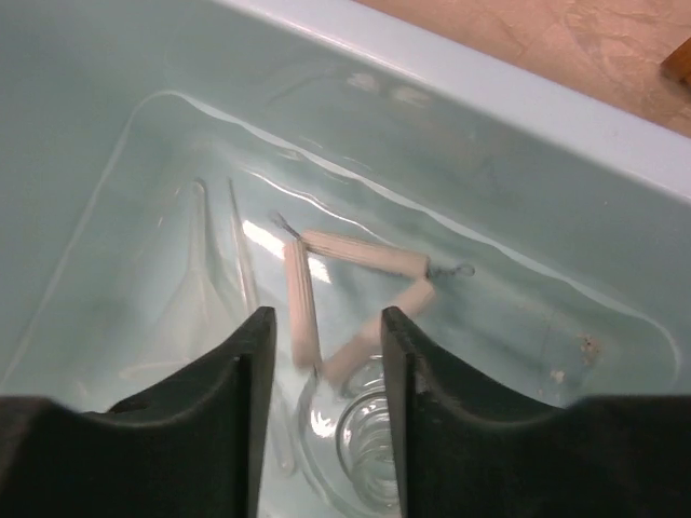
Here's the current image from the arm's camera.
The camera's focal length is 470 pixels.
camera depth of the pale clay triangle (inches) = 9.2
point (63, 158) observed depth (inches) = 7.5
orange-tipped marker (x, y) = no orange-tipped marker in this image
